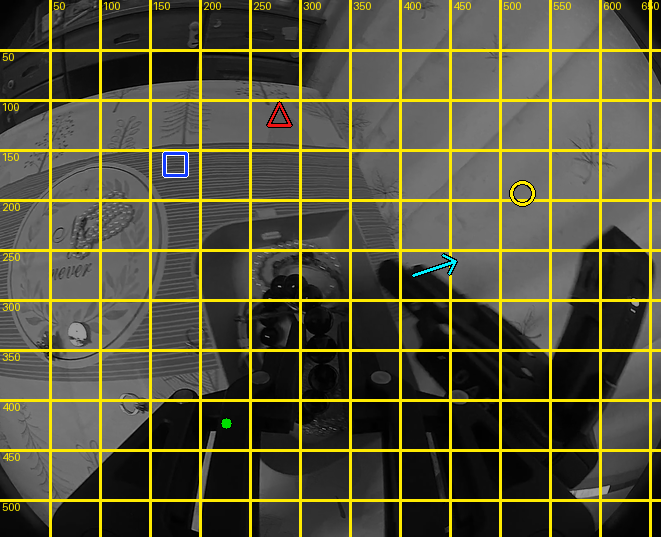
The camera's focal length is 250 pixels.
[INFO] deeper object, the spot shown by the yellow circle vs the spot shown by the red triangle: spot shown by the red triangle
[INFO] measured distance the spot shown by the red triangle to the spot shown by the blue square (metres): 0.16
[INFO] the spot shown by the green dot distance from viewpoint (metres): 0.05
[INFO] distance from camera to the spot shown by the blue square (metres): 0.22
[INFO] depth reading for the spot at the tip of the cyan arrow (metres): 0.33
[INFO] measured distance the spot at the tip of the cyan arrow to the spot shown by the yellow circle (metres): 0.14
